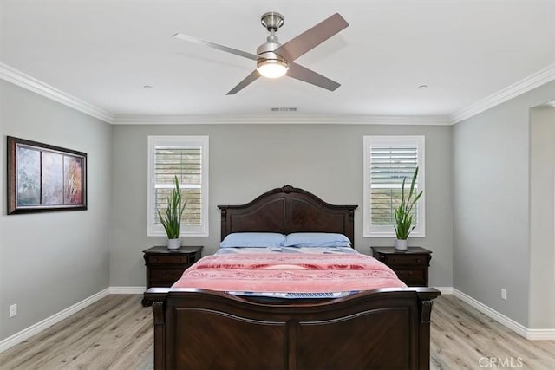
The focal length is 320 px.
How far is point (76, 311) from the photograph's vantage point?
4090 mm

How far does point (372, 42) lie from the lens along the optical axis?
2.48 meters

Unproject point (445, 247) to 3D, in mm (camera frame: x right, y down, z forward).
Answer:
(2518, 937, 4867)

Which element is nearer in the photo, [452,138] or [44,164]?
[44,164]

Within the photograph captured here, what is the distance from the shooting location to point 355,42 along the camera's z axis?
2482 mm

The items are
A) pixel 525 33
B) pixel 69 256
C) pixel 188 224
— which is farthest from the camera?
pixel 188 224

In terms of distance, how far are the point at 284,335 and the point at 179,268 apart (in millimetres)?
2485

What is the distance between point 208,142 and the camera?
490cm

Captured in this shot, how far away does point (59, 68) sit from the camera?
10.0 feet

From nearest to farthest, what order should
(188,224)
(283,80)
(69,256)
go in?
(283,80) < (69,256) < (188,224)

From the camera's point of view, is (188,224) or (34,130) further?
(188,224)

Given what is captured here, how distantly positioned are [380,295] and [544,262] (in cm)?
224

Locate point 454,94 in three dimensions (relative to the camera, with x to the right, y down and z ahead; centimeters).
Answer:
(207, -105, 378)

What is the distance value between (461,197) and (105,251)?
5214 millimetres

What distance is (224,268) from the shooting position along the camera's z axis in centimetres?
305

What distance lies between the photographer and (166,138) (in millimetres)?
4918

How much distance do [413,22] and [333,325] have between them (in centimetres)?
216

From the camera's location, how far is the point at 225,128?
491 cm

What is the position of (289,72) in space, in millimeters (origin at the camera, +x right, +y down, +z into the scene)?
(83, -800, 2301)

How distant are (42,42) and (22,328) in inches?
108

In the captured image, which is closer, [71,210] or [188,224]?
[71,210]

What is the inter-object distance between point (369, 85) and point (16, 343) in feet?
14.4

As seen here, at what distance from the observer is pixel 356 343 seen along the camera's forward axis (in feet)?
7.50
